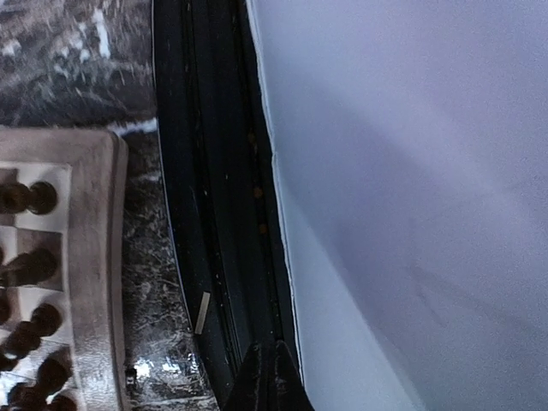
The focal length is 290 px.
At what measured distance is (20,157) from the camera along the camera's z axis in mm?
113

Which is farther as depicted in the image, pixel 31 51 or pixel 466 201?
pixel 31 51

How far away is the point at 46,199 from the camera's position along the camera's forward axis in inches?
4.40

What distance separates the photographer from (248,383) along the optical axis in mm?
67

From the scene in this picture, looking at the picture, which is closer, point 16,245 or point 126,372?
point 16,245

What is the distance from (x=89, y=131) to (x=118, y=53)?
61 millimetres

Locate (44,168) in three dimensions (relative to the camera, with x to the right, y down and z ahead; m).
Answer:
(-0.111, -0.019, 0.117)

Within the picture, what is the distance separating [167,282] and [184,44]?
0.145 metres

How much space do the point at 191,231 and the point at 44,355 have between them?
11.7cm

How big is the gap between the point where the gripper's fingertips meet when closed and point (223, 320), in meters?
0.087

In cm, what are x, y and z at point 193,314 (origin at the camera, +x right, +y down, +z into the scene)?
(-4.4, 6.5, 16.4)

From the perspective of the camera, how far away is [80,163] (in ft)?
0.401

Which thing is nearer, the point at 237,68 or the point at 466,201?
the point at 466,201

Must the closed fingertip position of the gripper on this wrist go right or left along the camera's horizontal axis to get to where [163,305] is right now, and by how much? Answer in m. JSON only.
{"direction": "left", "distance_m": 0.060}

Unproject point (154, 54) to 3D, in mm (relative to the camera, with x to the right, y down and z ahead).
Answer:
(-68, -92, 153)

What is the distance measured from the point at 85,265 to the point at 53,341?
5.1cm

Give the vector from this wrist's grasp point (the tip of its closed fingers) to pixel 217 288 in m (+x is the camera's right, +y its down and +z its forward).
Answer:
(-0.030, -0.001, 0.080)

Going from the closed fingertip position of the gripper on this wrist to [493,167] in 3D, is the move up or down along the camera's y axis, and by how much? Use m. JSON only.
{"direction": "up", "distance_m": 0.061}

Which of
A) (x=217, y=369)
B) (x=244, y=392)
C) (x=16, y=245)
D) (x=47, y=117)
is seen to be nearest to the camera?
(x=244, y=392)

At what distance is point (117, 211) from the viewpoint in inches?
5.50

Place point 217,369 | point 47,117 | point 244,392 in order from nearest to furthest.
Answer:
point 244,392 → point 47,117 → point 217,369

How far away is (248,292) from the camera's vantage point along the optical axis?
0.186m

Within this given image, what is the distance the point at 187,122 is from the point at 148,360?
0.485ft

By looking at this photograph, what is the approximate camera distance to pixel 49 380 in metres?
0.106

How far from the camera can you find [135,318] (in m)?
0.154

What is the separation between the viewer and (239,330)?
0.179 meters

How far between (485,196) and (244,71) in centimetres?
17.0
